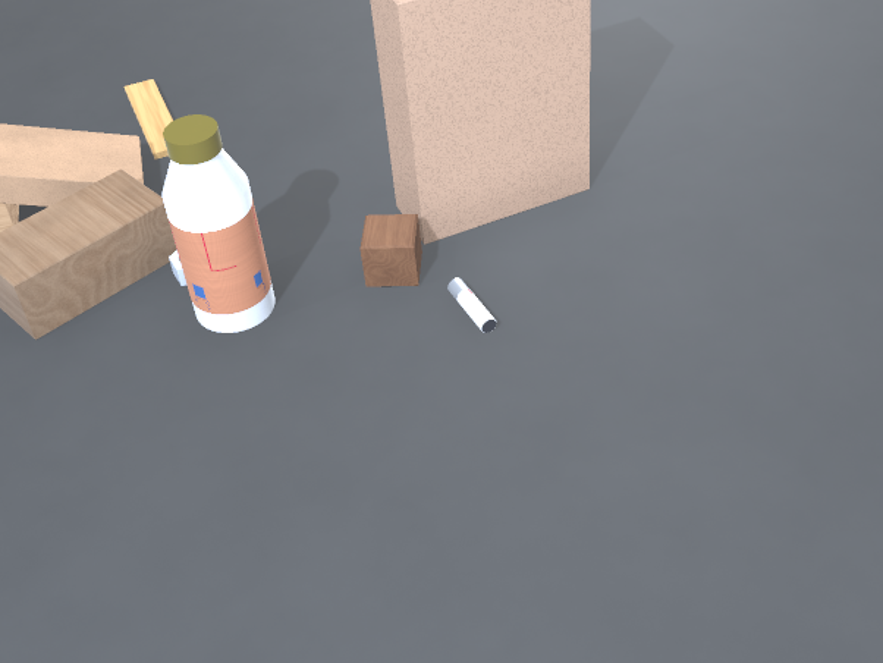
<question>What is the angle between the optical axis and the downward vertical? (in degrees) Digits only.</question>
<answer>47</answer>
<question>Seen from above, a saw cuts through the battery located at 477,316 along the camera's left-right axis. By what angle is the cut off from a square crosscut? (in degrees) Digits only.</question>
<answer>23</answer>
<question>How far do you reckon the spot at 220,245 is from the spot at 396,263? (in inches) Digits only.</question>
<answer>4.3</answer>
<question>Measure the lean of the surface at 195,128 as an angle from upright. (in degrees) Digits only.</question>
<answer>90</answer>
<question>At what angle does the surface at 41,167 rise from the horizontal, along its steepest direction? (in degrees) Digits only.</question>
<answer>19</answer>
